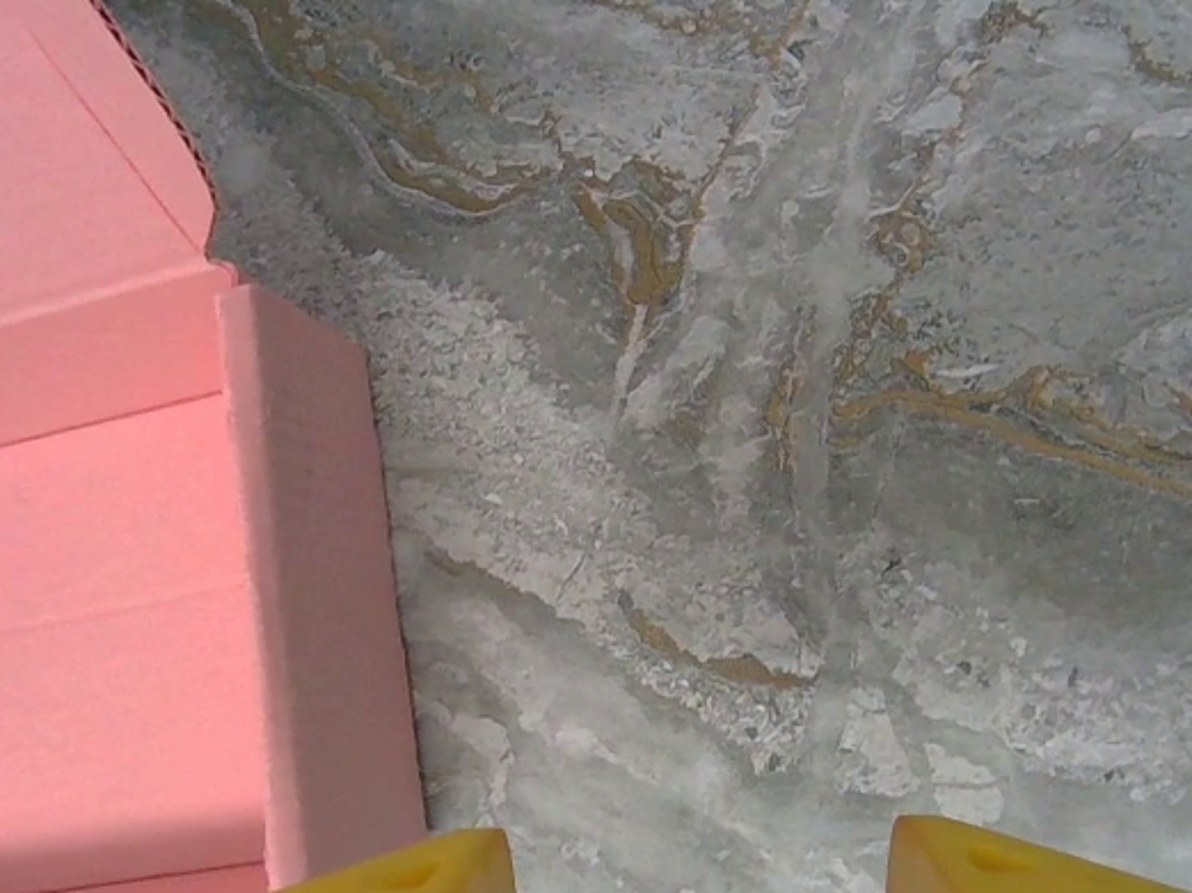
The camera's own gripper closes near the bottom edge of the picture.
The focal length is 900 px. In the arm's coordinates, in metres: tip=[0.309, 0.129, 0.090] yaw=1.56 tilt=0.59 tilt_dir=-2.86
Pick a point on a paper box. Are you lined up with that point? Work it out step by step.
Paper box: at (188, 722)
Spot straight below the gripper: (776, 764)
Gap right in the image: about -0.124 m
Gap up in the image: about 0.007 m
Image right, in the arm's axes = (cos(yaw), sin(yaw)) = (cos(1.56), sin(1.56)) = (0.011, 1.000)
Image up, in the arm's axes = (-sin(yaw), cos(yaw)) = (-1.000, 0.011)
Move = gap right * image right + gap up * image up = -0.124 * (0.011, 1.000) + 0.007 * (-1.000, 0.011) = (-0.008, -0.124) m
New position = tip + move = (0.309, 0.129) + (-0.008, -0.124) = (0.301, 0.005) m
Distance to move = sqrt((-0.008)^2 + (-0.124)^2) = 0.124 m
Lined up (within 0.02 m)? 0.124 >= 0.02, so no
